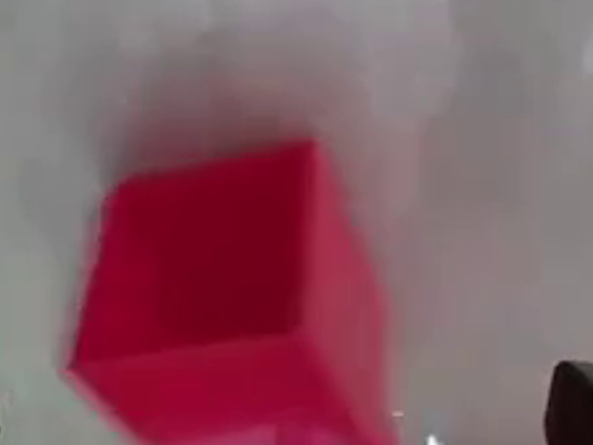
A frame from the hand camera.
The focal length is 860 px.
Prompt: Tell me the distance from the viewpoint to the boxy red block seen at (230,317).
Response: Depth: 10.3 cm.

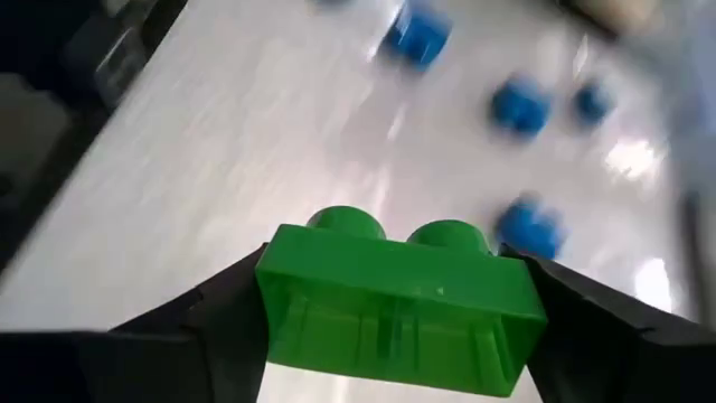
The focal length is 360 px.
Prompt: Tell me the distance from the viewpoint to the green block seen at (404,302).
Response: Depth: 7.7 cm.

